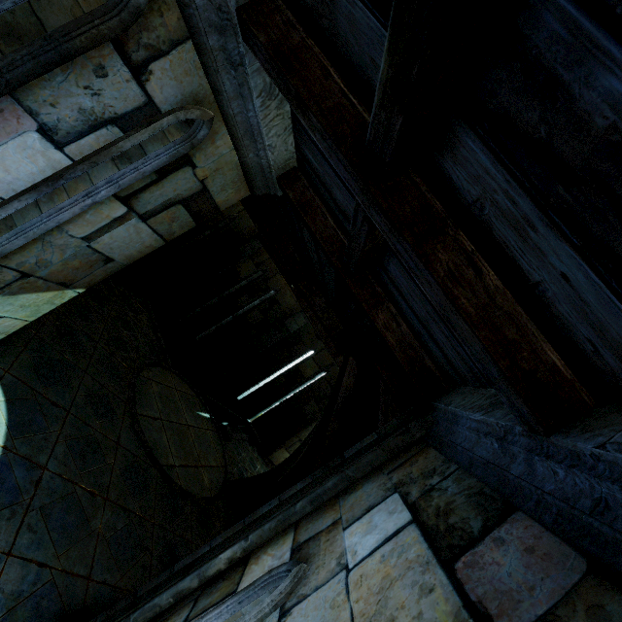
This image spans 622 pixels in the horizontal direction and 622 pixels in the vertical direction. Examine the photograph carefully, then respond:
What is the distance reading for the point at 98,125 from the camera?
7.24 ft

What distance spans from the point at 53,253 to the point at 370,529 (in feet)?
11.6

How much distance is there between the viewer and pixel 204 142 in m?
2.81

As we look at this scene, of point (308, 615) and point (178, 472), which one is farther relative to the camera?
point (178, 472)

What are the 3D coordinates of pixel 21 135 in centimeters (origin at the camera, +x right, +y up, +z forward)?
(-186, 113, 200)

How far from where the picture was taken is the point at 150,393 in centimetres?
671

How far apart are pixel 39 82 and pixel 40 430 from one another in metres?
3.97

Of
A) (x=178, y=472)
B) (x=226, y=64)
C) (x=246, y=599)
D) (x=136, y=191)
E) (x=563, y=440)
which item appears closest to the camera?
(x=563, y=440)

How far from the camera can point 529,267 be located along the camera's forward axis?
134cm

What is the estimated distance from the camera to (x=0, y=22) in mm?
1699

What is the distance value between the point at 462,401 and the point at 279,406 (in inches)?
379

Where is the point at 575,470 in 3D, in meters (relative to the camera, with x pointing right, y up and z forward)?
(1.01, -0.61, 1.19)

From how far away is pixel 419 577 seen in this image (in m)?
1.32

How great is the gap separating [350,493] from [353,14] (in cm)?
309

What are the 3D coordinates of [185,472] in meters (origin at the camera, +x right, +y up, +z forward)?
(-2.52, -3.24, 6.23)

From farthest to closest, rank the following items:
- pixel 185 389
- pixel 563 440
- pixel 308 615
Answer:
pixel 185 389, pixel 308 615, pixel 563 440

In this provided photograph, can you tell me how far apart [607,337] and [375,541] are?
1.52 metres

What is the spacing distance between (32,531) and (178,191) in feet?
12.5

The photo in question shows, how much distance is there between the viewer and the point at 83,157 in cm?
233

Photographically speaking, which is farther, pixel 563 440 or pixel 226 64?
pixel 226 64

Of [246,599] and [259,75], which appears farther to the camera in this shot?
[259,75]

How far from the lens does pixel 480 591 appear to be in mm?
1104

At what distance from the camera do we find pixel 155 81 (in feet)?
7.09
